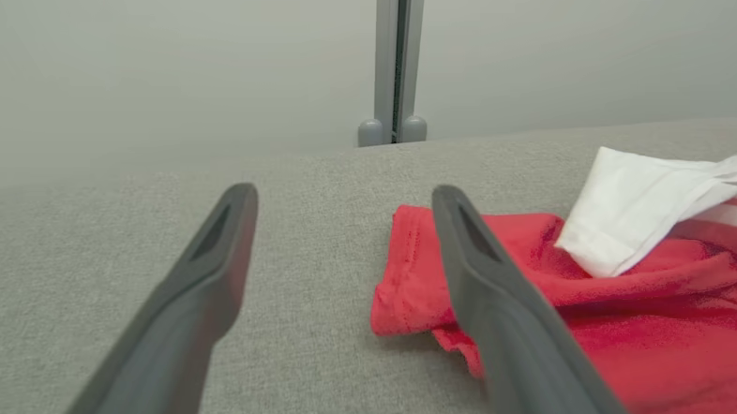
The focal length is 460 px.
Depth difference? the spot at (562, 140) vs. the spot at (32, 271). Answer in cm. It's 14 centimeters deeper.
Depth difference? the spot at (127, 66) vs. the spot at (172, 365). Answer in cm. It's 53 centimeters deeper.
Depth difference? the spot at (375, 20) vs. the spot at (640, 324). Answer in cm. It's 41 centimeters deeper.
Give the depth of the spot at (326, 77) relative to the camera. Answer in cm. About 65 centimeters from the camera.
How far are the spot at (127, 66) and the spot at (326, 77) from each other, in cm? approx 27 centimeters
Please compute the straight-line distance between the spot at (375, 20) and the spot at (32, 271). Answer in cm. Estimated: 50 centimeters.
